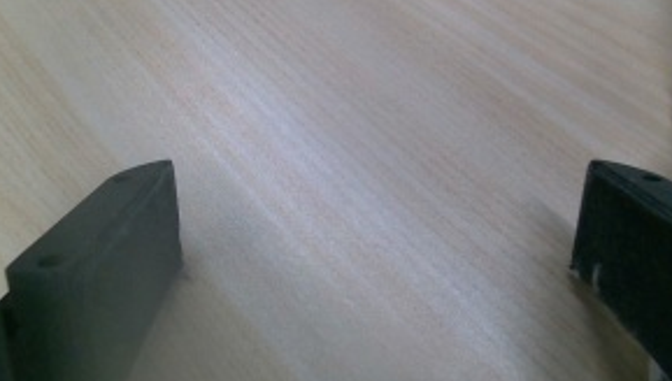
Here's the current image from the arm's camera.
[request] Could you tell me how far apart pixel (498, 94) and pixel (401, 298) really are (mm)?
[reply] About 56 millimetres.
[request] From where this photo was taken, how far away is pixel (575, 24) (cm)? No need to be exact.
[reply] 13 centimetres, roughly.
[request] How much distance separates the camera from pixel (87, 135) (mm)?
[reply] Close to 116 millimetres.
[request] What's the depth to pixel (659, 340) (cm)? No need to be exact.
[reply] The camera is 7 centimetres from pixel (659, 340).
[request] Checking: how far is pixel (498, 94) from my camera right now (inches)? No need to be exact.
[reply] Estimated at 5 inches.
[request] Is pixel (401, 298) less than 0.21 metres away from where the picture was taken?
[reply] Yes
